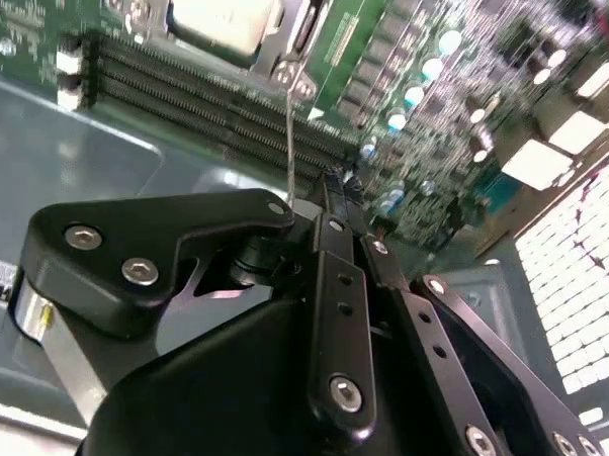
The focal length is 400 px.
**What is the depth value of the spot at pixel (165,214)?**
8.7cm.

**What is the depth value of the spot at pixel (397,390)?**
7.7cm.

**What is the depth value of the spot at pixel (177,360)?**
6.3cm.

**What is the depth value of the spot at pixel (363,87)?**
18.2cm.

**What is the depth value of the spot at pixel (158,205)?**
8.9cm.

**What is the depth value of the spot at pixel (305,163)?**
21.8cm.

